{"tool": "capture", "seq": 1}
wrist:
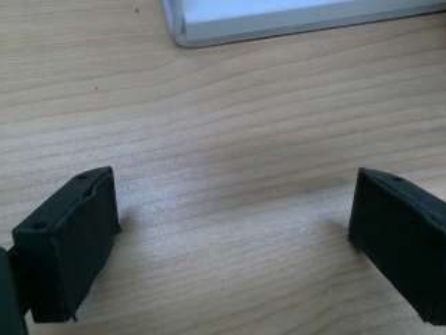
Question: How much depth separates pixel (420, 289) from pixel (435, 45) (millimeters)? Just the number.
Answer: 84

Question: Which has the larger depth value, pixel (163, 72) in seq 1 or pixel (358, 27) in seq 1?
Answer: pixel (358, 27) in seq 1

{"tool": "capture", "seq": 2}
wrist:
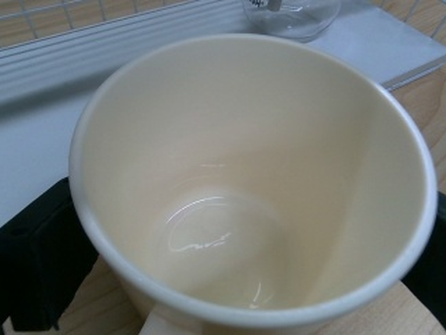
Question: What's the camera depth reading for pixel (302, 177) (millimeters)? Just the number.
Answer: 116

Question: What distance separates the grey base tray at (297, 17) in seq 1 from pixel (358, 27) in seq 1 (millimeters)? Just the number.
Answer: 38

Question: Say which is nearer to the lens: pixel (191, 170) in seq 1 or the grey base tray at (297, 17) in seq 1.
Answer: pixel (191, 170) in seq 1

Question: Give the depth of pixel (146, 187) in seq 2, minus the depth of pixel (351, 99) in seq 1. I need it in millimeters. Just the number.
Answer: -27

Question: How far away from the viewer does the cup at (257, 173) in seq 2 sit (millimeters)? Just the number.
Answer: 132

